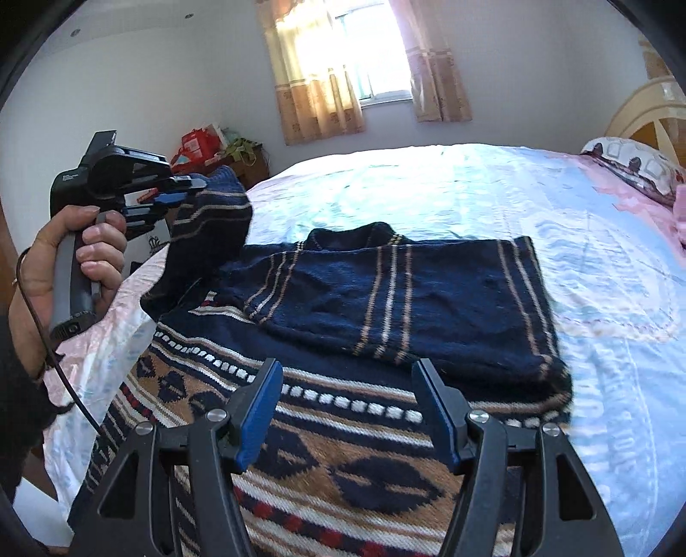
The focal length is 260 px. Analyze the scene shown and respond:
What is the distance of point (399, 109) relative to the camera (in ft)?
5.26

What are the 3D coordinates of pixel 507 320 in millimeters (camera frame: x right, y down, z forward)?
(131, 21, 184)

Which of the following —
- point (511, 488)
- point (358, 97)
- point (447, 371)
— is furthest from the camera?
point (358, 97)

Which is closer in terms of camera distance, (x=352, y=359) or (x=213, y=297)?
(x=352, y=359)

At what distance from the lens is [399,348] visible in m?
0.20

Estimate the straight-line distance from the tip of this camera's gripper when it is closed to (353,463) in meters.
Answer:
0.07

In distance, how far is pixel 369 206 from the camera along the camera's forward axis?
502 millimetres

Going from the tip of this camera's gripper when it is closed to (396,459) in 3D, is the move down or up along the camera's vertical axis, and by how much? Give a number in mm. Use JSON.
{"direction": "down", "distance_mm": 63}

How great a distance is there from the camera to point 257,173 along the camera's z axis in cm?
215.5

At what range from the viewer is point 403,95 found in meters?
1.55

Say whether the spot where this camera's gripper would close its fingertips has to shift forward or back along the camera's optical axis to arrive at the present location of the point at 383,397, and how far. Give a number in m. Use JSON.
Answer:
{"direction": "forward", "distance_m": 0.042}

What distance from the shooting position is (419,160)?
2.502 ft

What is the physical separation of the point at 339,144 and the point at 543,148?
1.66 meters

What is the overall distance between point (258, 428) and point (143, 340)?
36.4 cm

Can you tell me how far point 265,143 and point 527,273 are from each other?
255.3cm

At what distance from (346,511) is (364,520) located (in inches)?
0.48

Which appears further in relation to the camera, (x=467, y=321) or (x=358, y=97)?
(x=358, y=97)

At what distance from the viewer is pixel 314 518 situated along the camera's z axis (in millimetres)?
113

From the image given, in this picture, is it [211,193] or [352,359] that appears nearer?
[352,359]

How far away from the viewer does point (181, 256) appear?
28.3cm

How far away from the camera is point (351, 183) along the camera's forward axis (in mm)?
663

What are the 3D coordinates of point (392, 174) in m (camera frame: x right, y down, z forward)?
(0.129, -0.333, 0.668)

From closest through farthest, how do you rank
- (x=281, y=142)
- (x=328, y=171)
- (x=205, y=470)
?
(x=205, y=470), (x=328, y=171), (x=281, y=142)

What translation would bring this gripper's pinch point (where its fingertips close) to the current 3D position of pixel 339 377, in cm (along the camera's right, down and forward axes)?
(-0.6, 2.7, 6.5)

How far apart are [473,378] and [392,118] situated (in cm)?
207.8

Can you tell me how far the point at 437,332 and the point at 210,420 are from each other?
0.586ft

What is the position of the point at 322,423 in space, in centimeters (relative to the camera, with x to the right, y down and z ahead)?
(-1.7, 8.9, 16.6)
